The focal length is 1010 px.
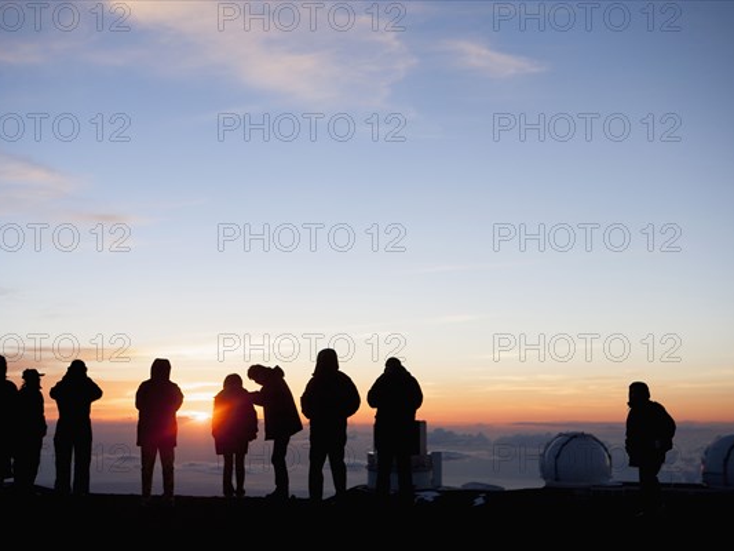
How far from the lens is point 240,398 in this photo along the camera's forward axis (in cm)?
1839

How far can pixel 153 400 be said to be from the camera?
1600 centimetres

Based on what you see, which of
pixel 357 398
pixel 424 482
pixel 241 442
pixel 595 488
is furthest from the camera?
pixel 424 482

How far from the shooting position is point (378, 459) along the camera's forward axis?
53.4 feet

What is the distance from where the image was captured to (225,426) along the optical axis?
1825 centimetres

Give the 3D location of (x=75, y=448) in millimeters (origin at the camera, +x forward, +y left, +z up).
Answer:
(17039, 4952, -2934)

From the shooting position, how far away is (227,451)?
1836 cm

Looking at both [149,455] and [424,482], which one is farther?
[424,482]

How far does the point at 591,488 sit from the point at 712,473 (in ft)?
23.3

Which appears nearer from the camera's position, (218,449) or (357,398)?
(357,398)

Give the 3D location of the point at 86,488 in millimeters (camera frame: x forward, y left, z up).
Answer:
(17587, 4918, -3727)

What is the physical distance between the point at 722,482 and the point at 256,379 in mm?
26662

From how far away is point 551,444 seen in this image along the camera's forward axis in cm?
4158

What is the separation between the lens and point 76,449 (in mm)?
17009

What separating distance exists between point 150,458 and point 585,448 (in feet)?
89.5

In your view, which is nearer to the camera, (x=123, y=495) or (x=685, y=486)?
(x=123, y=495)

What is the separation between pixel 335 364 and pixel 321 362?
0.21 metres

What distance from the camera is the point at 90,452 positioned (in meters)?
17.1

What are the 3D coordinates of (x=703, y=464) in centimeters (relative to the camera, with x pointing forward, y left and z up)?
(3866, -1281, -723)

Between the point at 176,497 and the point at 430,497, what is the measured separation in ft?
15.6

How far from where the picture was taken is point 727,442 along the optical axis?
1499 inches

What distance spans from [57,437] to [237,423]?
3.20 m

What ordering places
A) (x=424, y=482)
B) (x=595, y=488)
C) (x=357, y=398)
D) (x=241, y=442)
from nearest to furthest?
(x=357, y=398), (x=241, y=442), (x=595, y=488), (x=424, y=482)
